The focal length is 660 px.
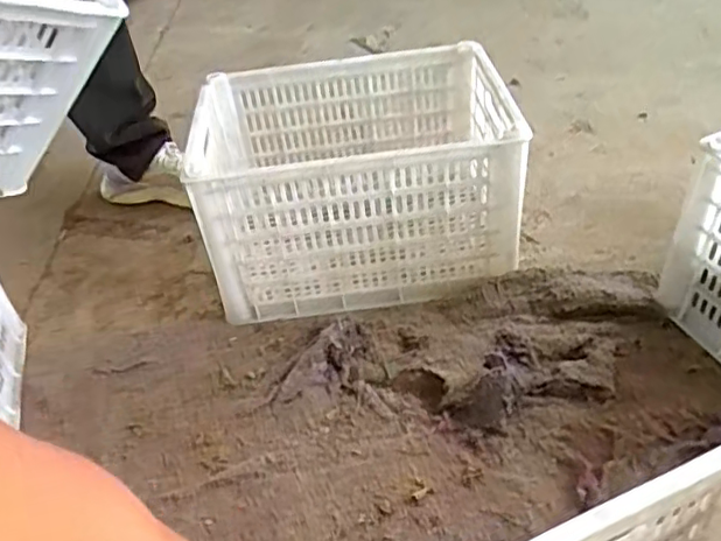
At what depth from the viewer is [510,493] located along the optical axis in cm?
77.8

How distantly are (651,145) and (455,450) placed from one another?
2.662ft

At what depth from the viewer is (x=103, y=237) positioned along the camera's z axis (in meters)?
1.215

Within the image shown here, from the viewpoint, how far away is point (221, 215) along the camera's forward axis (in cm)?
91.2

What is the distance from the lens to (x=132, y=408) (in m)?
0.916

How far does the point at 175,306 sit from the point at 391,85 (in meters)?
0.521

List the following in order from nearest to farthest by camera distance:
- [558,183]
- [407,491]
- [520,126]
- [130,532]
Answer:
[130,532] < [407,491] < [520,126] < [558,183]

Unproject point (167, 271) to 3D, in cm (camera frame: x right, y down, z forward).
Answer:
(-33.0, 0.1, 113.3)

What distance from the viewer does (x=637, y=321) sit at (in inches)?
37.47

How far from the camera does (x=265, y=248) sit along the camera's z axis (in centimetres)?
96.7

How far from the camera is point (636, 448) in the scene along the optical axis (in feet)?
2.653

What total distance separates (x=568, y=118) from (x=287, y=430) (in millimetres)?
928

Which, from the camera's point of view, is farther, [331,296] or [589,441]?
[331,296]

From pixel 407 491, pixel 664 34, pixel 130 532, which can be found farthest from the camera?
pixel 664 34

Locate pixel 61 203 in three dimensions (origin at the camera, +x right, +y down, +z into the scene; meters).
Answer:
(-0.585, -0.131, 1.298)

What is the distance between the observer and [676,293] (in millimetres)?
926

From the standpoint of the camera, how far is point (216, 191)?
88.1cm

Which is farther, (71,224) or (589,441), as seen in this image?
(71,224)

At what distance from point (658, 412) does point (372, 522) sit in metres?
0.390

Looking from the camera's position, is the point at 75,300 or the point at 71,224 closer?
the point at 75,300

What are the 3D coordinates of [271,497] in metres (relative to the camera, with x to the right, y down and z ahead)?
(-0.108, 0.274, 0.801)

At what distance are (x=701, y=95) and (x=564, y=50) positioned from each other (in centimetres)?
35.1

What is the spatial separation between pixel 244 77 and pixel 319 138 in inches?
6.54
